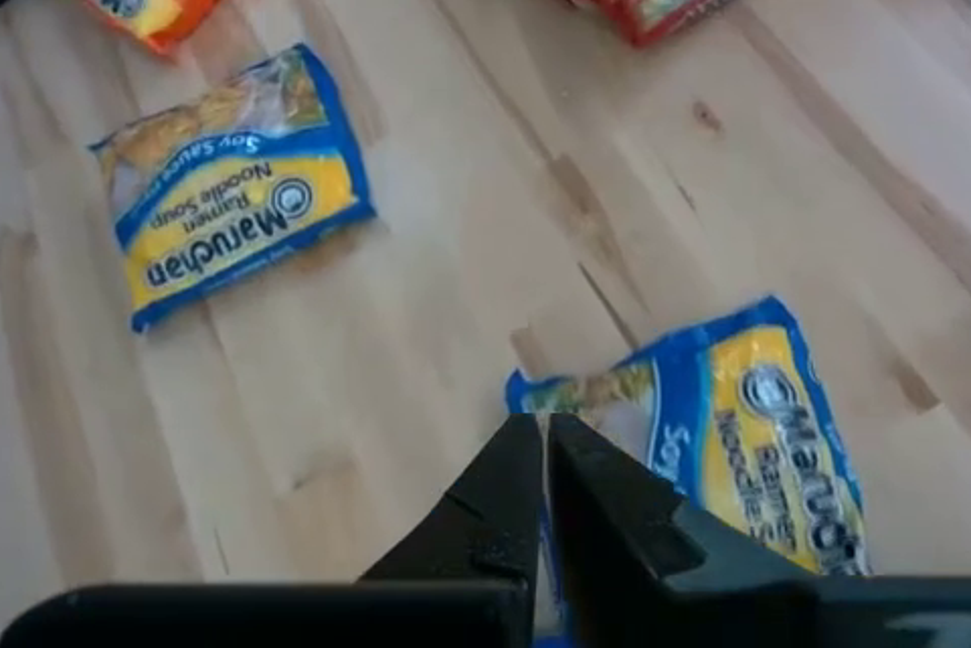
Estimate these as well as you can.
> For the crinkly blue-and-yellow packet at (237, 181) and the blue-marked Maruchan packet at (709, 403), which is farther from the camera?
crinkly blue-and-yellow packet
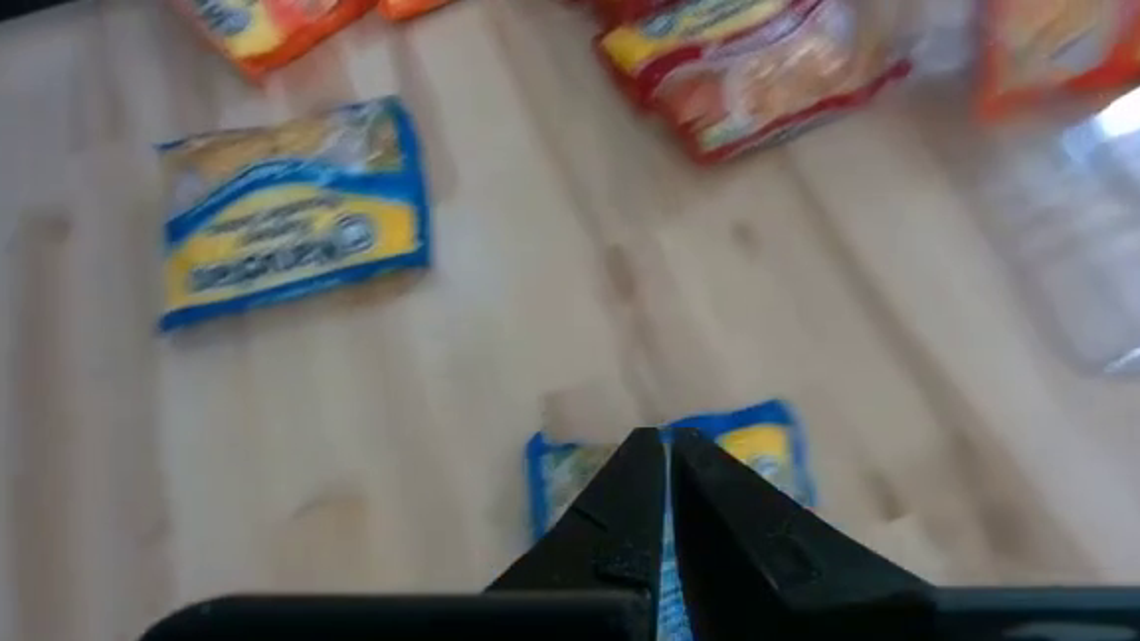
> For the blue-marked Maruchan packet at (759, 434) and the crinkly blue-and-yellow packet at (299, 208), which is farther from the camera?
crinkly blue-and-yellow packet
